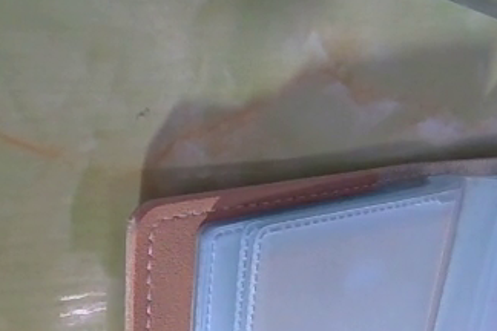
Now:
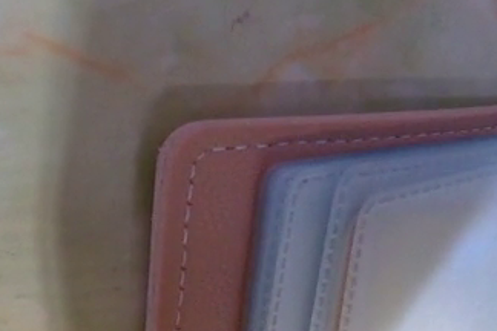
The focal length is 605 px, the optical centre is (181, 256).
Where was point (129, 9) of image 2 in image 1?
[60, 112]
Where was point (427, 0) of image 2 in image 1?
[290, 90]
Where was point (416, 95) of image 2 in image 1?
[289, 158]
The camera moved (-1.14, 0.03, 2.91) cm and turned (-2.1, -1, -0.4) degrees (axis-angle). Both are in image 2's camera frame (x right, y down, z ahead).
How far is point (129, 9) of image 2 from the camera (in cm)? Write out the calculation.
Match in image 1: (60, 112)
Lens distortion: small
Without the rotation = (60, 112) rotated by (2.1, 1, 0.4) degrees = (71, 88)
Parallax in y = 88 - 9 = 79 px
Pixels from centre = 88 - 256 = -168 px
Depth = (focal length * move down - pixels from centre * move ahead) / parallax = (605 * 0.03 - (-168) * 2.91) / 79 = (18.15 - (-488.88)) / 79 = 507.03 / 79 = 6.4 cm
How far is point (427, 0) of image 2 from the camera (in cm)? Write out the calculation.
Match in image 1: (290, 90)
Lens distortion: small
Without the rotation = (290, 90) rotated by (2.1, 1, 0.4) degrees = (303, 66)
Parallax in x = 303 - 427 = -124 px
Pixels from centre = 303 - 181 = 122 px
Depth = (focal length * move right - pixels from centre * move ahead) / parallax = (605 * (-1.14) - 122 * 2.91) / (-124) = (-689.7 - 355.02) / (-124) = -1044.72 / (-124) = 8.4 cm
